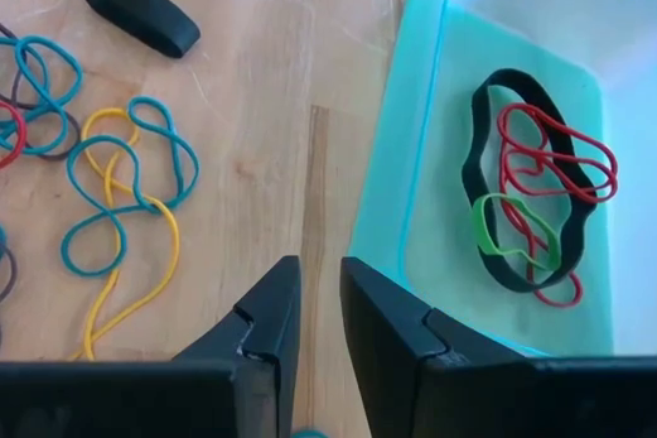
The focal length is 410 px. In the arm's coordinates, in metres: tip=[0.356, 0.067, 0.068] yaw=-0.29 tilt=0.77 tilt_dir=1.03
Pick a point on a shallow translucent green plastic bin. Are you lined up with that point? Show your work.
Shallow translucent green plastic bin: pixel (599, 38)
Spot straight below the gripper: (273, 315)
Error right in the picture ≈ 0.232 m
Error up in the picture ≈ 0.197 m
Picture right, in the arm's axes = (cos(yaw), sin(yaw)) = (cos(-0.29), sin(-0.29)) = (0.958, -0.286)
Picture up, in the arm's axes = (-sin(yaw), cos(yaw)) = (0.286, 0.958)
Move = error right × picture right + error up × picture up = 0.232 × (0.958, -0.286) + 0.197 × (0.286, 0.958) = (0.279, 0.122) m
Goal = tip + move = (0.356, 0.067) + (0.279, 0.122) = (0.635, 0.189) m
Length of the move = √(0.279² + 0.122²) = 0.305 m
Lined up (within 0.02 m)? 0.305 ≥ 0.02, so no
